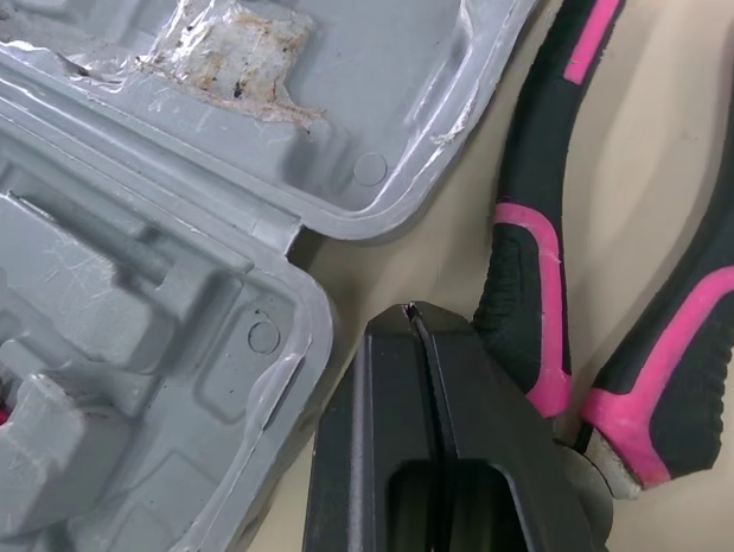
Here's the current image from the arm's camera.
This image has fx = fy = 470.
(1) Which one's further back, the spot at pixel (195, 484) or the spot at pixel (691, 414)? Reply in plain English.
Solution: It would be the spot at pixel (195, 484).
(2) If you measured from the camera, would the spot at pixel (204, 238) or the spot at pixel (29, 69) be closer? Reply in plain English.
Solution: The spot at pixel (204, 238) is nearer.
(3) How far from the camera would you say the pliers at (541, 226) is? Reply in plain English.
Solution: Its depth is about 94 mm.
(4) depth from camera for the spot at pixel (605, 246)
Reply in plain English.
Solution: I'd estimate 101 mm.
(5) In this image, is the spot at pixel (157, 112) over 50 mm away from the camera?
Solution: Yes.
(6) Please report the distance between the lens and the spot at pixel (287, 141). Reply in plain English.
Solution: The spot at pixel (287, 141) sits about 105 mm away.
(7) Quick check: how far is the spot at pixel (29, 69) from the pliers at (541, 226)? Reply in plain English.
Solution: It comes to 140 mm.
